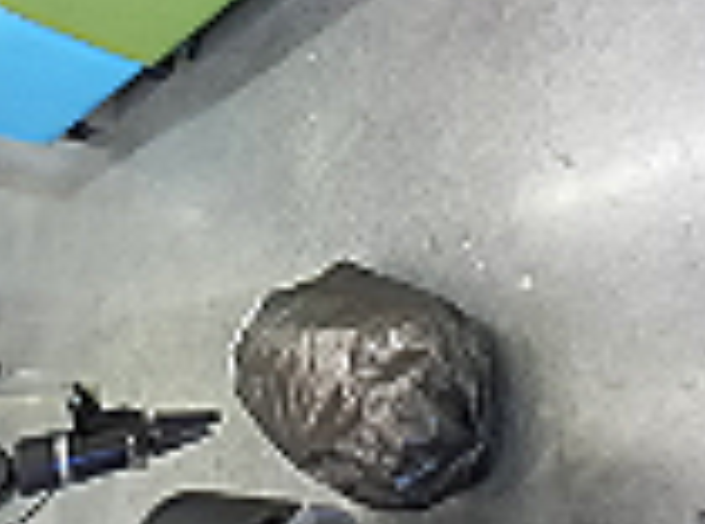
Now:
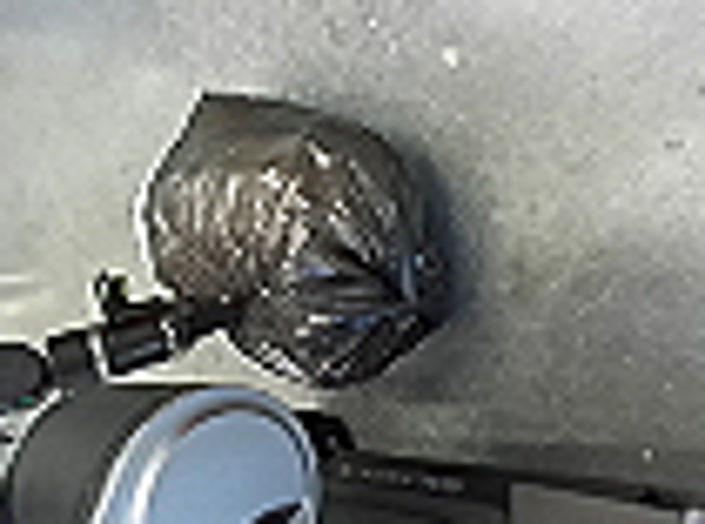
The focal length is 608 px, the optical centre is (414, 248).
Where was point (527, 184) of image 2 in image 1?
[572, 391]
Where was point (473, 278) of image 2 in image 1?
[515, 457]
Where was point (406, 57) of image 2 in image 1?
[489, 275]
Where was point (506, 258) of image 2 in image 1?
[546, 446]
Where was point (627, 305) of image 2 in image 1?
[643, 502]
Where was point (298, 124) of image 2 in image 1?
[412, 314]
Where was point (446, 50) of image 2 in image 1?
[523, 277]
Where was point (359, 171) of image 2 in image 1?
[455, 358]
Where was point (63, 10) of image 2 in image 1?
[198, 170]
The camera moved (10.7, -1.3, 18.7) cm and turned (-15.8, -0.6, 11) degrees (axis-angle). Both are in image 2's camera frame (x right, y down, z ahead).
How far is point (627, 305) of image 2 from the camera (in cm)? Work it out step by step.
Same point in image 1: (643, 502)
Lens distortion: small
Without the rotation = (643, 502) rotated by (15.8, 0.6, -11) degrees = (662, 278)
Parallax in x = 662 - 627 = 35 px
Pixels from centre = 662 - 414 = 248 px
Depth = (focal length * move right - pixels from centre * move ahead) / parallax = (608 * 10.7 - 248 * 18.7) / 35 = (6505.6 - 4637.6) / 35 = 1868 / 35 = 53.4 cm
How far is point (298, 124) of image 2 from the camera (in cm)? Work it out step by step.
Same point in image 1: (412, 314)
Lens distortion: small
Without the rotation = (412, 314) rotated by (15.8, 0.6, -11) degrees = (415, 145)
Parallax in x = 415 - 298 = 117 px
Pixels from centre = 415 - 414 = 1 px
Depth = (focal length * move right - pixels from centre * move ahead) / parallax = (608 * 10.7 - 1 * 18.7) / 117 = (6505.6 - 18.7) / 117 = 6486.9 / 117 = 55.4 cm
